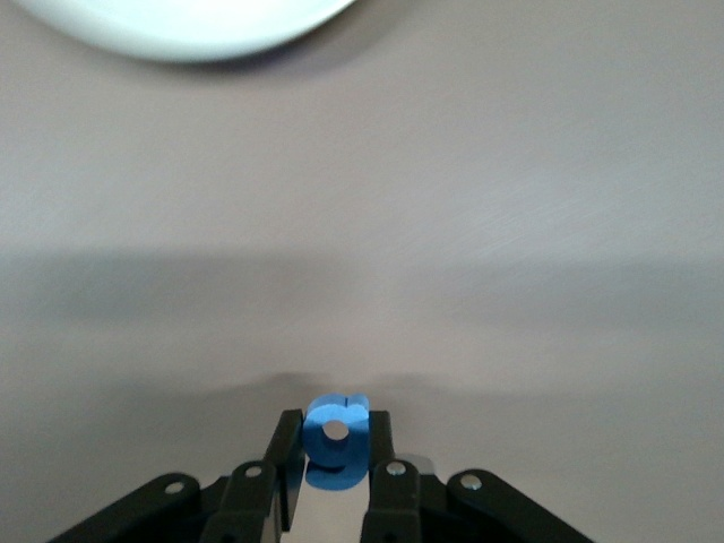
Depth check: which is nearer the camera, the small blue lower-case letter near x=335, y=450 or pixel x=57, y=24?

small blue lower-case letter near x=335, y=450

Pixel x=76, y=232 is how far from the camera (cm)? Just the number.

19.2

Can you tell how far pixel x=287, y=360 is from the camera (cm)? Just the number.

19.9

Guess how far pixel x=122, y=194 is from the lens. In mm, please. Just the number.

192

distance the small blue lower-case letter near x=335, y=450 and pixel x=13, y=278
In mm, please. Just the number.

163

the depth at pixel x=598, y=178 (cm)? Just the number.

20.1

